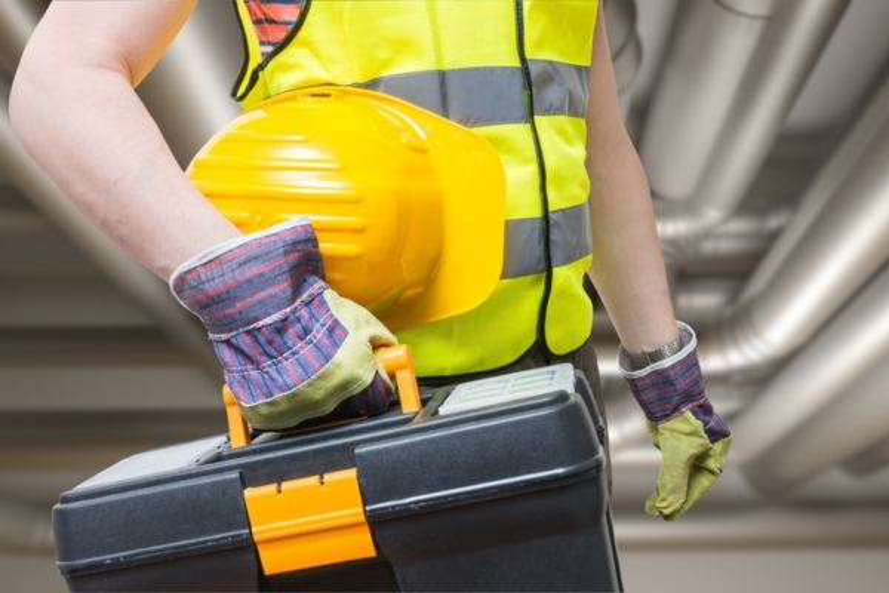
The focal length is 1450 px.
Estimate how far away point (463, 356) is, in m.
1.377
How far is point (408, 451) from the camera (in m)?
1.127
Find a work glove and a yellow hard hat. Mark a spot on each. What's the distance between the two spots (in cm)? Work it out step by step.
Work glove: at (283, 329), depth ≈ 116.4 cm
Yellow hard hat: at (369, 194), depth ≈ 122.1 cm
Offset across the image ≈ 13.0 cm
Depth offset = 122.1 - 116.4 = 5.7 cm
Distance = sqrt(offset across the image^2 + depth offset^2) = sqrt(13.0^2 + 5.7^2) = 14.2 cm
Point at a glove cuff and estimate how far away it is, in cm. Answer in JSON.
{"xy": [252, 279], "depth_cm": 115.4}
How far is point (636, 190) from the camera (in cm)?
166.5
